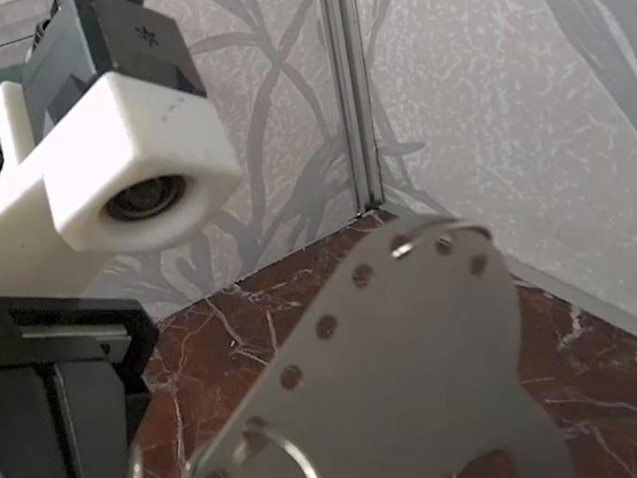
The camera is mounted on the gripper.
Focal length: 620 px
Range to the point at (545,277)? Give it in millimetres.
About 772 millimetres from the camera.
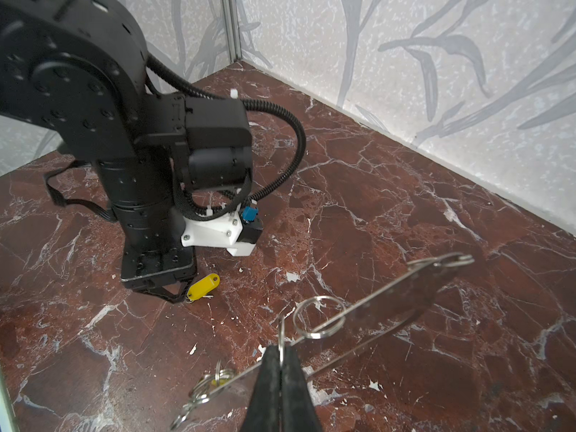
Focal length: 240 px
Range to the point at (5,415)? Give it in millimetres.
About 260 millimetres from the camera.
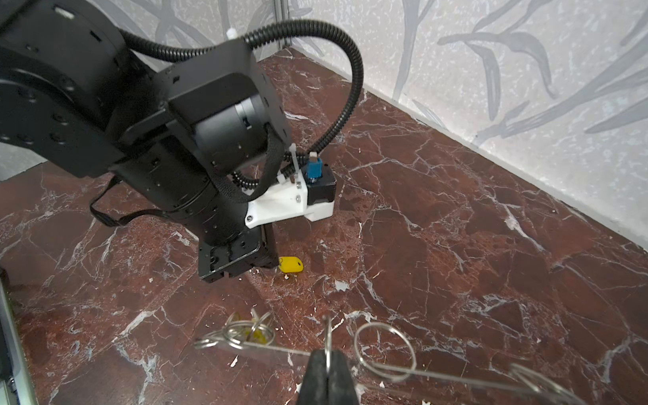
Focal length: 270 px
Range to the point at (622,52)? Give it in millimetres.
About 358 millimetres from the camera.
